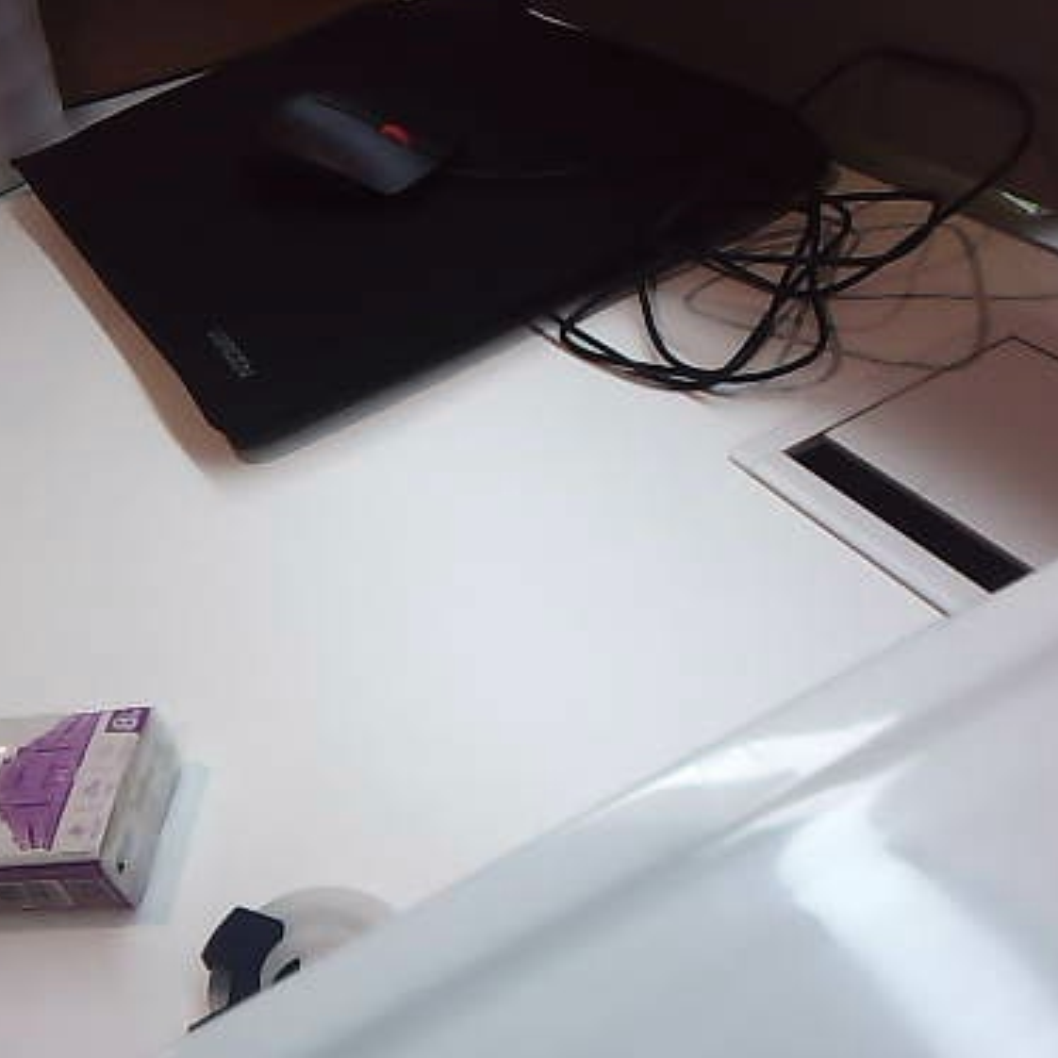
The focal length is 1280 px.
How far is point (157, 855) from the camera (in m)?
0.363
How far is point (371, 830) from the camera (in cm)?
35.3
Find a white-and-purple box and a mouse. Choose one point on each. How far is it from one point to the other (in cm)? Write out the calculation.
White-and-purple box: at (1, 816), depth ≈ 34.6 cm
Mouse: at (323, 131), depth ≈ 58.7 cm
Gap across the image ≈ 28.8 cm
Depth gap = 58.7 − 34.6 = 24.1 cm
Distance = √(gap across the image² + depth gap²) = √(28.8² + 24.1²) = 37.6 cm
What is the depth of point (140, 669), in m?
0.422
